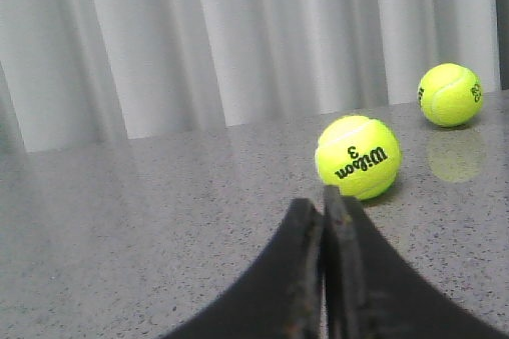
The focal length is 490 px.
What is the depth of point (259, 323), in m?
0.07
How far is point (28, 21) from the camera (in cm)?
65.7
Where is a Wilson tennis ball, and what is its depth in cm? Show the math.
Location: (357, 157)
Edges: (317, 145), (398, 167)
Span in pixels = √((398 − 317)² + (167 − 145)²) = 84 px
Physical span ≈ 6.5 cm
Distance from the camera = focal length × physical span / span in pixels = 490 × 6.5 / 84 = 37.9 cm
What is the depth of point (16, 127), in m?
0.69
